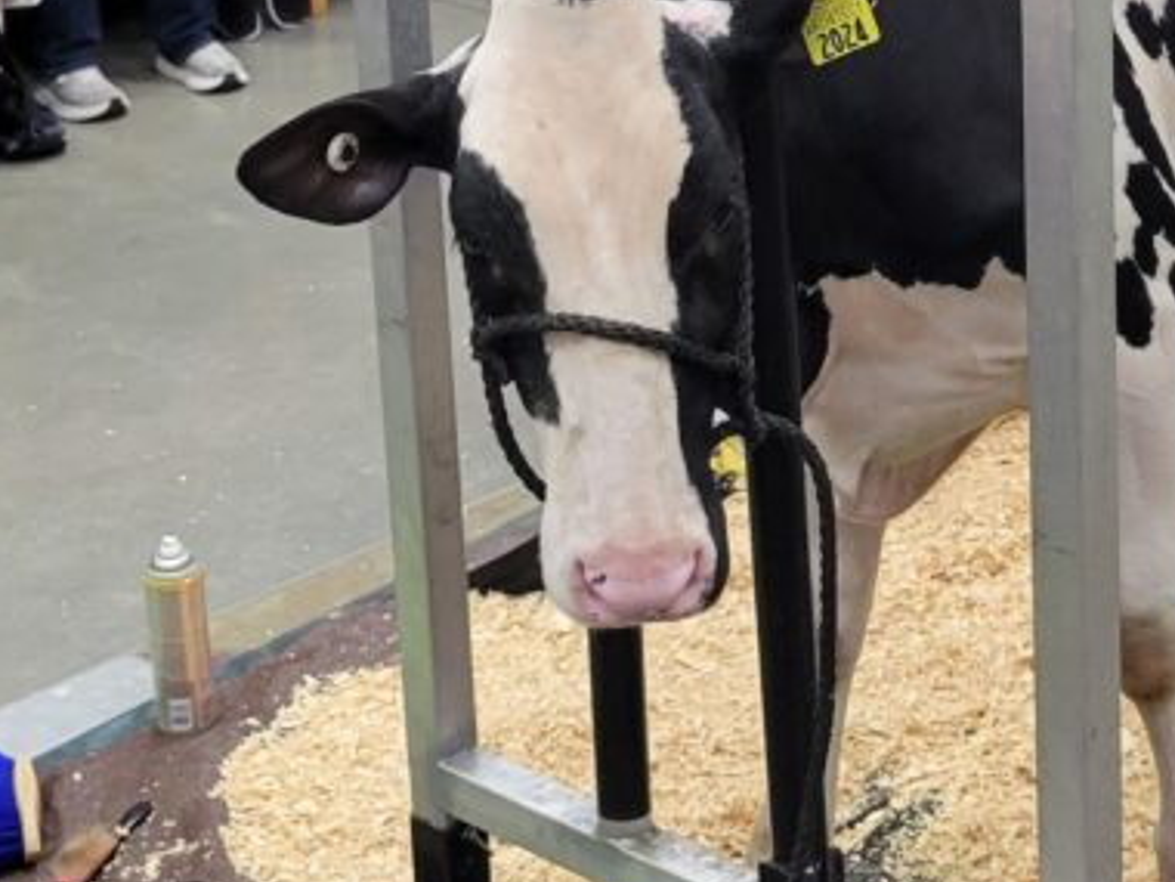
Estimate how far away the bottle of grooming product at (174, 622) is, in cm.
405.5
